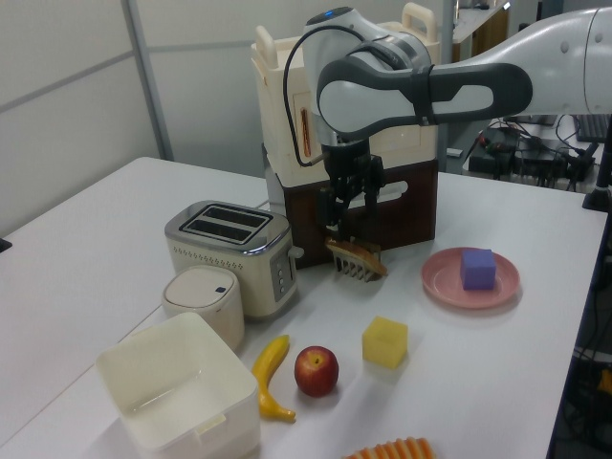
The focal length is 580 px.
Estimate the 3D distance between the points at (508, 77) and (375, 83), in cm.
14.7
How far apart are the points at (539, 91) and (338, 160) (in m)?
0.330
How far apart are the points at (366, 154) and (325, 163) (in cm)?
6.5
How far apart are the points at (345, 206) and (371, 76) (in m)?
0.277
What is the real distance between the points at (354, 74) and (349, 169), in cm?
21.7
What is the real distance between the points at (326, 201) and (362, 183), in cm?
8.0
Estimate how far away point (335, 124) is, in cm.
72.5
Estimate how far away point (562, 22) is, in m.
0.610
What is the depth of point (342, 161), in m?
0.874
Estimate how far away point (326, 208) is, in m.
0.894
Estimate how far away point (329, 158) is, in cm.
88.5
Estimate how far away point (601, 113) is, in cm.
62.2
